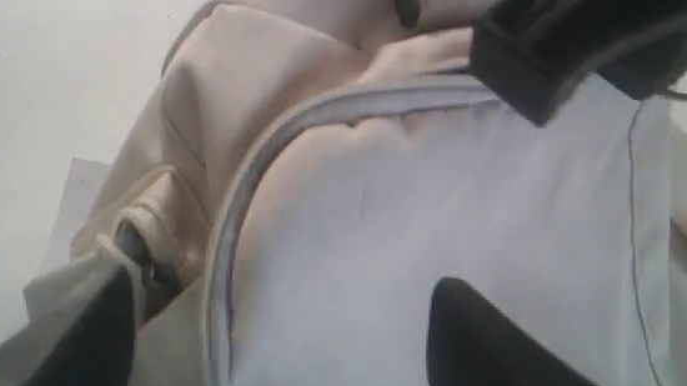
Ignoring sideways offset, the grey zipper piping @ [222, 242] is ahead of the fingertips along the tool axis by 1.5 in.
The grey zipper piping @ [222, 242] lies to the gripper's left.
